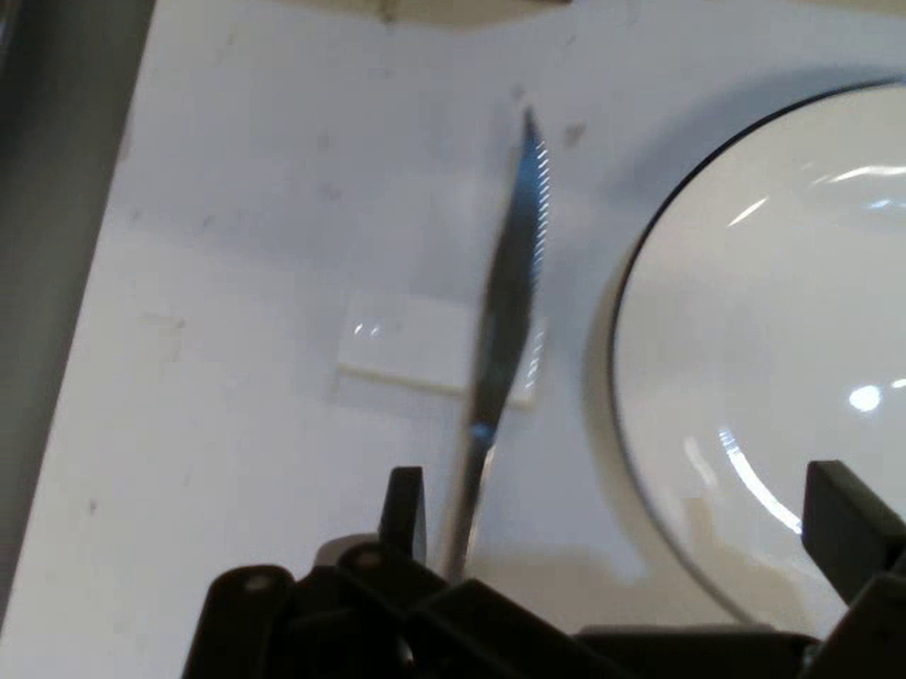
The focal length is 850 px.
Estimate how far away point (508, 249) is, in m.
0.308
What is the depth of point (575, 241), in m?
0.308
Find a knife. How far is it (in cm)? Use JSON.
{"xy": [513, 270], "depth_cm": 30.3}
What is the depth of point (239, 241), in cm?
33.4
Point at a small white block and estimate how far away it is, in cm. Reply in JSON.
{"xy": [404, 347], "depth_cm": 30.1}
